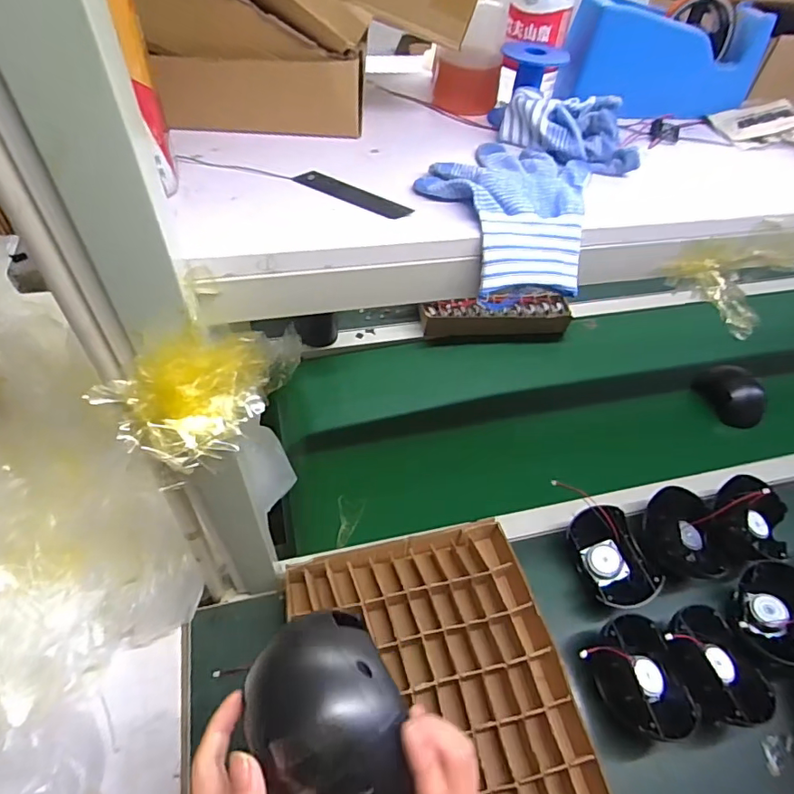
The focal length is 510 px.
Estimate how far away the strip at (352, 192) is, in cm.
39.4
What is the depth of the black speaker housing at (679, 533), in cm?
73.3
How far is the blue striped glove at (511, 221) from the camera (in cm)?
41.4
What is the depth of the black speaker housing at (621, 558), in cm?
70.4
